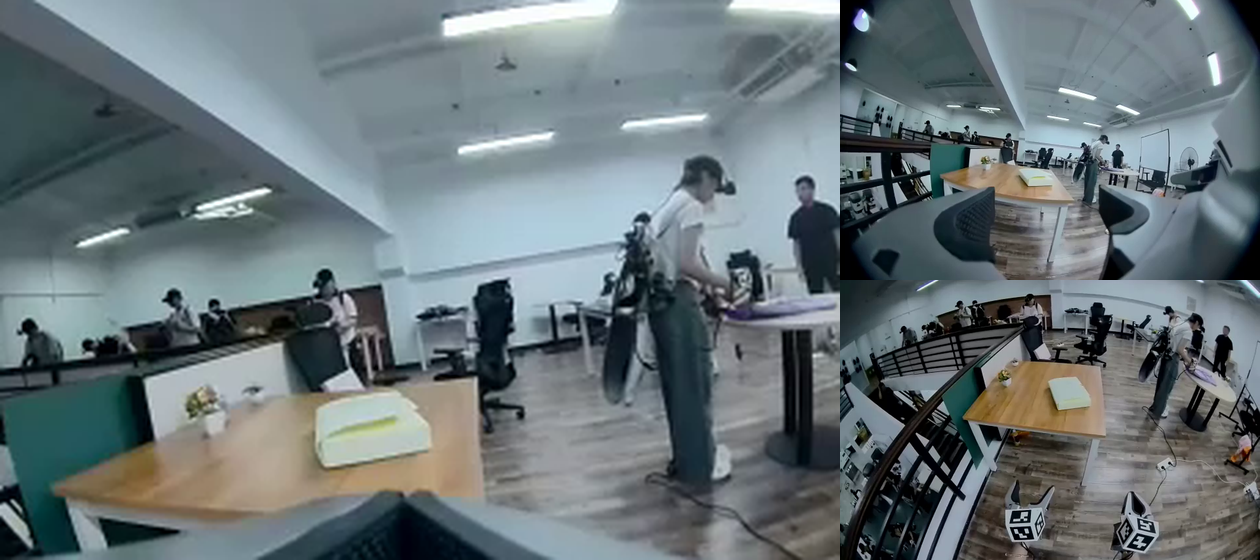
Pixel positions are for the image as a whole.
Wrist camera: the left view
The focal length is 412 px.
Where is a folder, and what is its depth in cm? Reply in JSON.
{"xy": [369, 432], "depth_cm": 84.9}
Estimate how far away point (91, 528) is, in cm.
78.0
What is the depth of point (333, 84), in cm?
393.8
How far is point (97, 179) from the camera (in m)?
4.711
